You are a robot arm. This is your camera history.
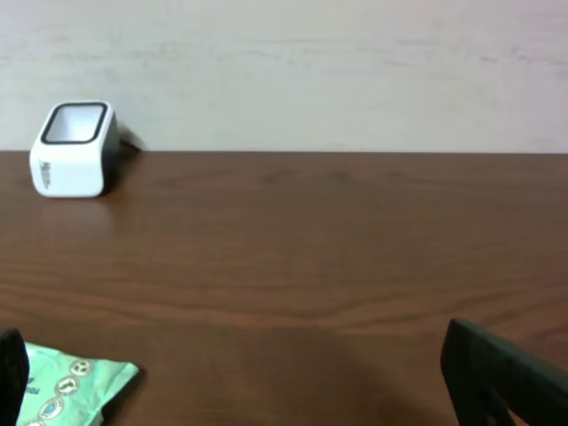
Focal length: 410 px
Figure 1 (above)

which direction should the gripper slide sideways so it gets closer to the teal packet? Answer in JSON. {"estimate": "left"}
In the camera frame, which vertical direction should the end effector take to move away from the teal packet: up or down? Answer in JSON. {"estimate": "up"}
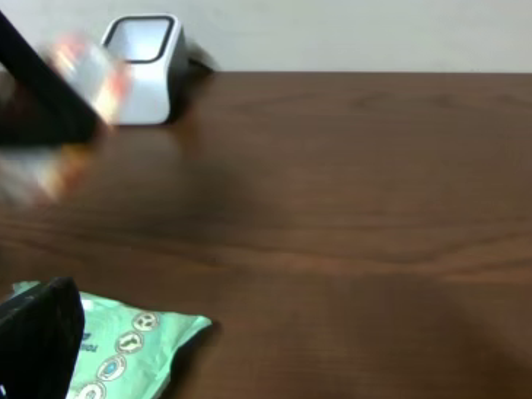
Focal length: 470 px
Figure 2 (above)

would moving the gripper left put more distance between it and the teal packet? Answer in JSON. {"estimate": false}
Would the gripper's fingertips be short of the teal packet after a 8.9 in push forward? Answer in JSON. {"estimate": false}
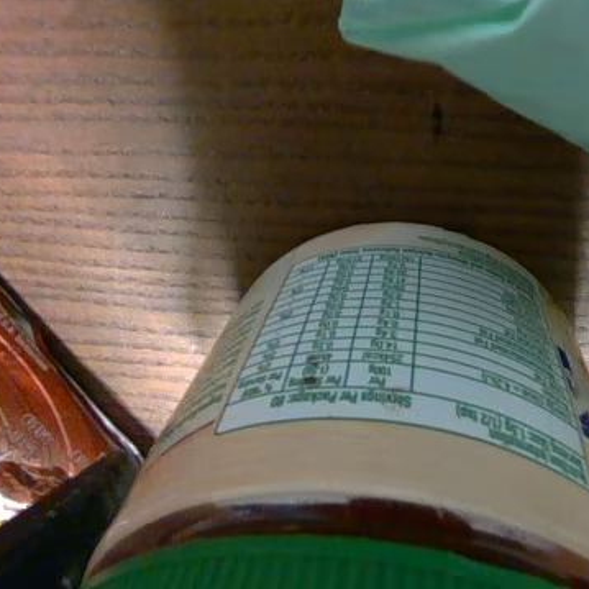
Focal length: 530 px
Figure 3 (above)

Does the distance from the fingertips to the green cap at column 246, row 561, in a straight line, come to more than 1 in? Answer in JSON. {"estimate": true}
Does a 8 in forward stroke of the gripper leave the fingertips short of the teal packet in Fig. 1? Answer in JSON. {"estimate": false}
